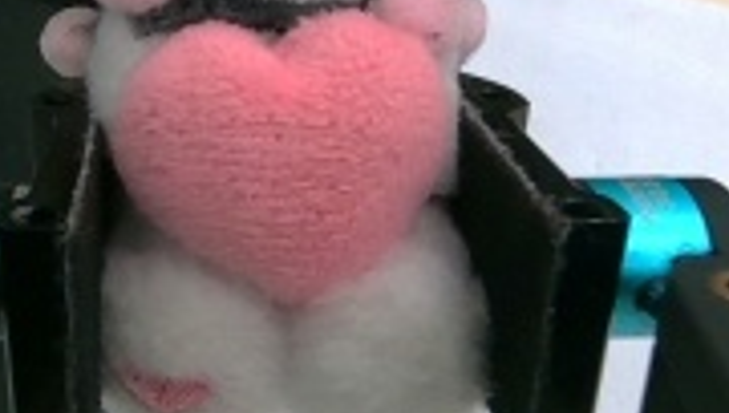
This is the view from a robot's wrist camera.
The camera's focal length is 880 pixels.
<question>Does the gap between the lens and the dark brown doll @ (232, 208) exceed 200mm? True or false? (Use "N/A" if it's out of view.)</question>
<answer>N/A</answer>
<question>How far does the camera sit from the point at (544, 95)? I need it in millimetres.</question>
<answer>247</answer>
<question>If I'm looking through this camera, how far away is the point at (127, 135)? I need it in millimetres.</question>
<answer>81</answer>
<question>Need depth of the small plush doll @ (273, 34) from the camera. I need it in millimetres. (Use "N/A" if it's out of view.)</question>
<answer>83</answer>
